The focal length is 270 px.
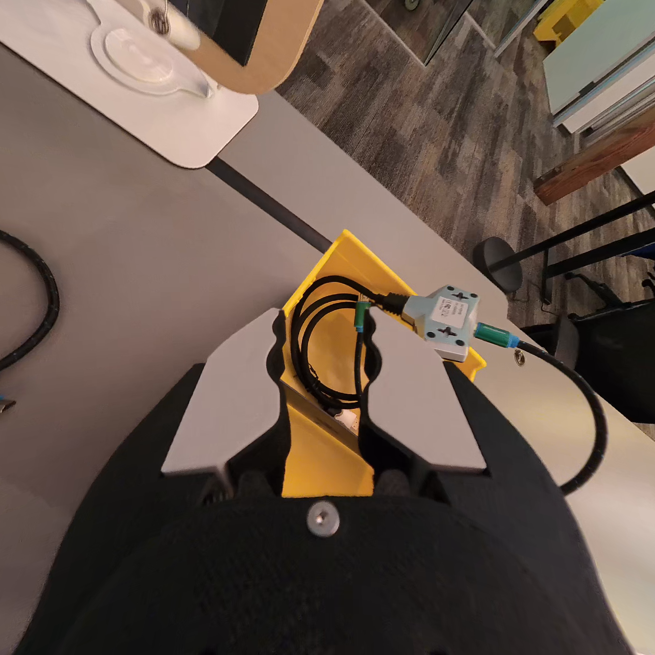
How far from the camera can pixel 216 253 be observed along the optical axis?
0.984ft

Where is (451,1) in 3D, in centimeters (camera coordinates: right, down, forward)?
(108.3, -283.6, 239.4)

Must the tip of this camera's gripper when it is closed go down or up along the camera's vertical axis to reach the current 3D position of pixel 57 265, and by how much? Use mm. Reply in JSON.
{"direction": "up", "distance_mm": 46}

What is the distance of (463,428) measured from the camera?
0.071m

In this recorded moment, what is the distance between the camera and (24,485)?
20.0 centimetres

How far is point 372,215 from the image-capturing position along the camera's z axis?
0.419 m

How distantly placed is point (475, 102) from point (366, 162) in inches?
60.92

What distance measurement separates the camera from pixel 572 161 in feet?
6.934

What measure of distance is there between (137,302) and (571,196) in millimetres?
3704

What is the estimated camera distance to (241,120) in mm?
347

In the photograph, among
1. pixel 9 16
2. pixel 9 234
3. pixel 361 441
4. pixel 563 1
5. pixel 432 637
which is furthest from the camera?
pixel 563 1

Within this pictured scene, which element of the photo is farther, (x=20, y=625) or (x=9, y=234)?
(x=9, y=234)

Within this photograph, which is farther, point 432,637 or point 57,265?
point 57,265

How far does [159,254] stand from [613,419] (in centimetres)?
98.5

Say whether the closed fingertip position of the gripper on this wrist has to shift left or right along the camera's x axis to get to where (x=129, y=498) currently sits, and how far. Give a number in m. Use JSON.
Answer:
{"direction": "left", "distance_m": 0.040}

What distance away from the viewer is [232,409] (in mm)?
77

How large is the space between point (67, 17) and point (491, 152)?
2.639 metres

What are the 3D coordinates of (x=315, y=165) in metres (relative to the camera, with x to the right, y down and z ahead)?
(-0.017, -0.230, 0.389)

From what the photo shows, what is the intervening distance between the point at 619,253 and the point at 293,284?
234.9 centimetres

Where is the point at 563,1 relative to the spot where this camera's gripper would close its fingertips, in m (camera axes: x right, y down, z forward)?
(2.651, -3.656, 2.946)

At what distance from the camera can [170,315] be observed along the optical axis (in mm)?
267

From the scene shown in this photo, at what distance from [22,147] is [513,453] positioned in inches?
16.05

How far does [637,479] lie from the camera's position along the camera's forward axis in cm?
64.6

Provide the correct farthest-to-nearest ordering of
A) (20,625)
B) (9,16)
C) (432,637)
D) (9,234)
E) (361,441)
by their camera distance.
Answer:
1. (9,16)
2. (9,234)
3. (20,625)
4. (361,441)
5. (432,637)

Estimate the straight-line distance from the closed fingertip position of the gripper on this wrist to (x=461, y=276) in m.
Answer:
0.423

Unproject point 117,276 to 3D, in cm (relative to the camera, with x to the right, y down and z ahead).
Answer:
(-19.4, -4.7, 25.4)
